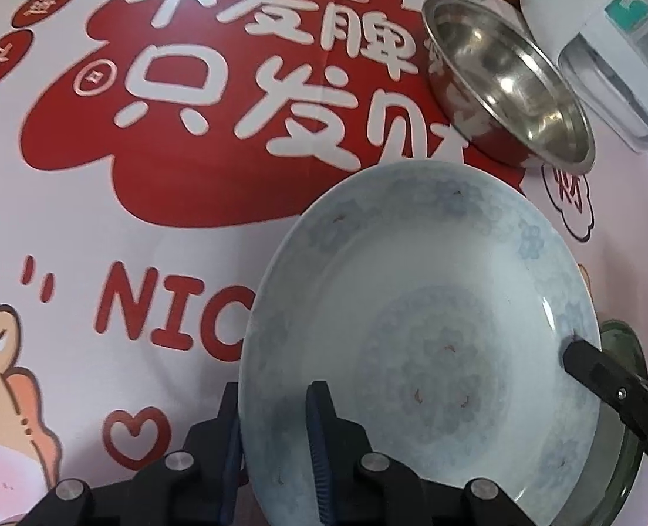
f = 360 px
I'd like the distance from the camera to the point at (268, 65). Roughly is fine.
Estimated at 19 cm.
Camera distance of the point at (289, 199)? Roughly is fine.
The camera is 17 cm from the point at (289, 199).
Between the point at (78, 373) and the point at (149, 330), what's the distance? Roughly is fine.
My estimate is 4 cm.
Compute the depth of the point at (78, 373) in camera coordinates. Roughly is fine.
I'd estimate 12 cm.
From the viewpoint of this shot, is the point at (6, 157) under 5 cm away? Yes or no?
No.
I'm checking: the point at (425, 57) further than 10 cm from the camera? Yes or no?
Yes.
